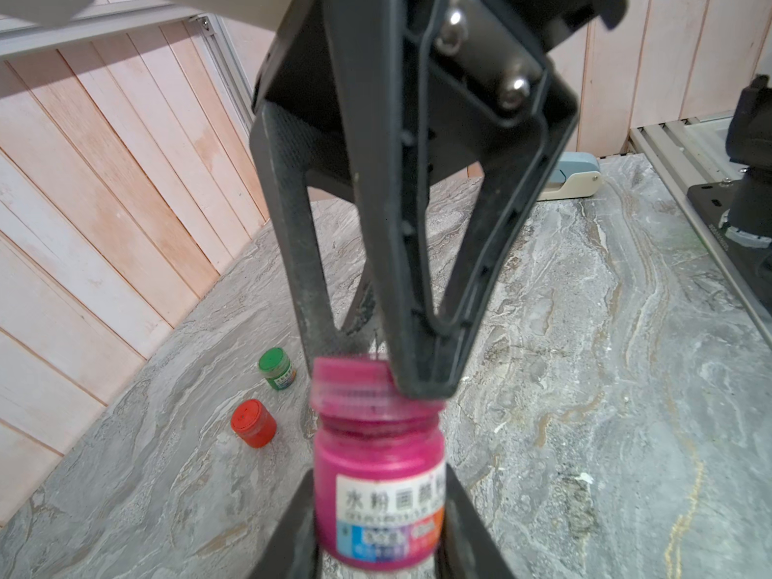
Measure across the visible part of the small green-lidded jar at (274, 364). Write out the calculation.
Physical span ≈ 4.5 cm
Edge pixels: (266, 351), (288, 386)
Apparent span = √((288 - 266)² + (386 - 351)²) = 41 px
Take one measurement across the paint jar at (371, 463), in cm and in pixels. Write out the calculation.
Physical span ≈ 2.9 cm
Edge pixels: (314, 466), (445, 461)
Apparent span = √((445 - 314)² + (466 - 461)²) = 131 px
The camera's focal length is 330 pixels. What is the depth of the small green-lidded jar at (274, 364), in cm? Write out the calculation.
Depth = focal length · physical span / apparent span = 330 · 4.5 / 41 = 36.2 cm
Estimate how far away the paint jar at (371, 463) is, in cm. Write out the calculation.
Depth = focal length · physical span / apparent span = 330 · 2.9 / 131 = 7.3 cm
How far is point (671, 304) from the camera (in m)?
0.315
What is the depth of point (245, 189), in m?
0.699
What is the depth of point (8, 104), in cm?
38.4
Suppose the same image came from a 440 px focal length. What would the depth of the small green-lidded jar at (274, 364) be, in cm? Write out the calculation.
Depth = focal length · physical span / apparent span = 440 · 4.5 / 41 = 48.3 cm
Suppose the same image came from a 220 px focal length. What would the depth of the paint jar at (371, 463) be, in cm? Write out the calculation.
Depth = focal length · physical span / apparent span = 220 · 2.9 / 131 = 4.9 cm
